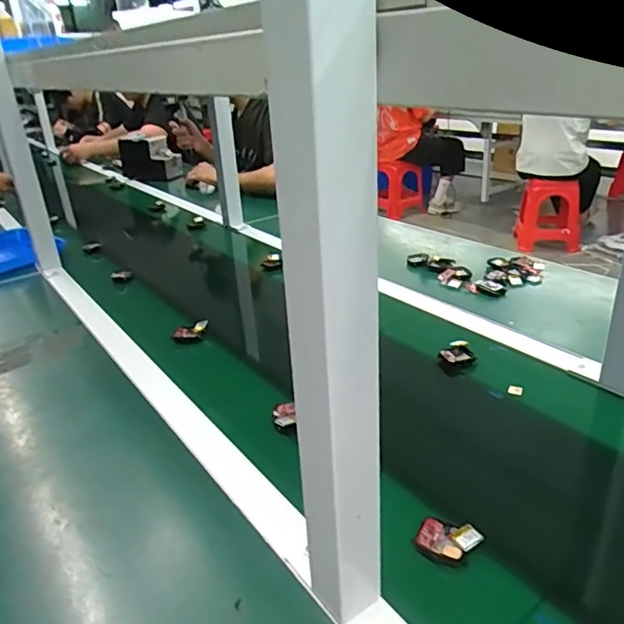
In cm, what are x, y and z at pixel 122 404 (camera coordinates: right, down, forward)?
(-23.1, 11.3, 66.1)

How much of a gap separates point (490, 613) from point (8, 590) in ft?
1.28

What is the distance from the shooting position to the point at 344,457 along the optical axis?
1.107ft

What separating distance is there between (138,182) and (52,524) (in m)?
1.47

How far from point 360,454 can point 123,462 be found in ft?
1.10

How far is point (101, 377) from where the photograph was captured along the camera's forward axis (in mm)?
717

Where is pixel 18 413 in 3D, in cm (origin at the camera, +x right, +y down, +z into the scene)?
(-36.4, 12.5, 67.5)

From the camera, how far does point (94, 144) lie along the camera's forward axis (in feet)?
6.66

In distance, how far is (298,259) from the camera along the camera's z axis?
0.31m

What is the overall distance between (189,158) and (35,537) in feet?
4.67

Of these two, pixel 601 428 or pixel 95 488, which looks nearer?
pixel 95 488

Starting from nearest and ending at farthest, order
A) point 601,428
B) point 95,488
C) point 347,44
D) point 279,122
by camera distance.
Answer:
point 347,44
point 279,122
point 95,488
point 601,428

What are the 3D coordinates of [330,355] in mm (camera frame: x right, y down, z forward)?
(11, 24, 301)

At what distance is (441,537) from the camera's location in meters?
0.46

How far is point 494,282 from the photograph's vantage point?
36.46 inches

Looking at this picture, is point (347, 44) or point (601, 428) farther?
point (601, 428)

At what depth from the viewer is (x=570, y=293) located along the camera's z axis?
88.9 cm

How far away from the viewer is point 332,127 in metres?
0.25

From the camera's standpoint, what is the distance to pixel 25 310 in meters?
0.99

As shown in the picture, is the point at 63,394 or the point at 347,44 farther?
the point at 63,394

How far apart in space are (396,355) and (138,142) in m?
1.35

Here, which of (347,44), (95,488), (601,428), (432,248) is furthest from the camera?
(432,248)

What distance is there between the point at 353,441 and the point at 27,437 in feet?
1.51
